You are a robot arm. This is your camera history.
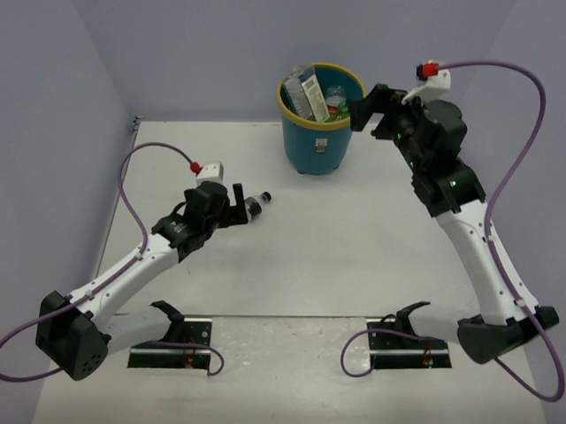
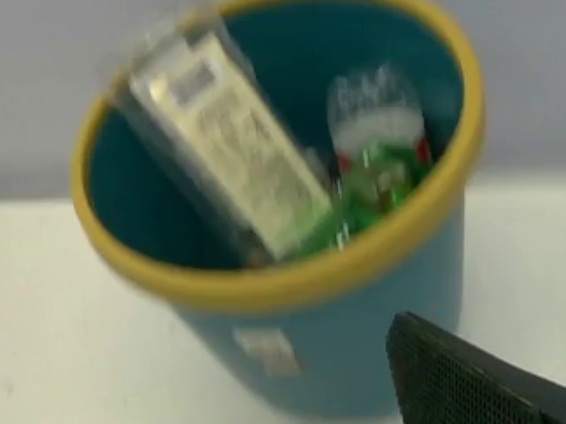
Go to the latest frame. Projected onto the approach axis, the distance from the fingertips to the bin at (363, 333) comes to twelve centimetres.
